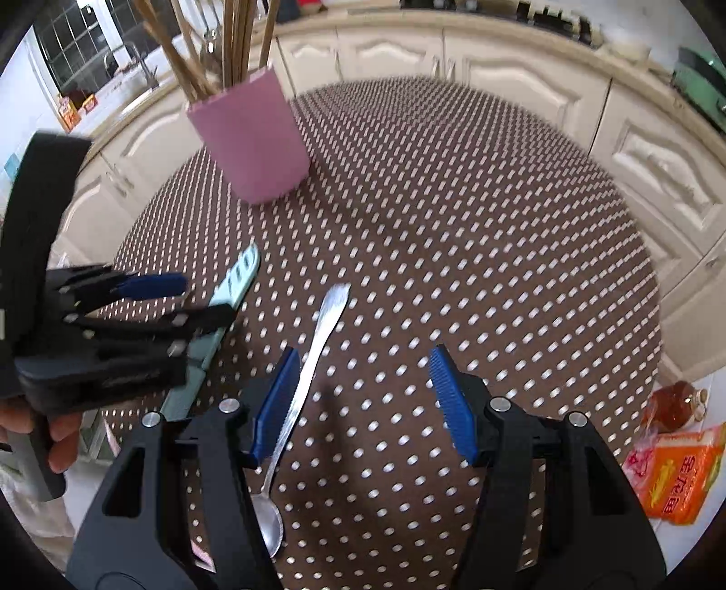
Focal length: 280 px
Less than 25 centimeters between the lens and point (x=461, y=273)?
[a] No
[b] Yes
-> b
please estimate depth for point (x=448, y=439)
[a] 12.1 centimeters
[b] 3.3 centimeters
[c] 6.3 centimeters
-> a
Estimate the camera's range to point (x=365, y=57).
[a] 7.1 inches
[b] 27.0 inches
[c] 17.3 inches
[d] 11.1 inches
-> b
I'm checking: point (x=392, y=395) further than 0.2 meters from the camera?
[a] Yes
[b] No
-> b
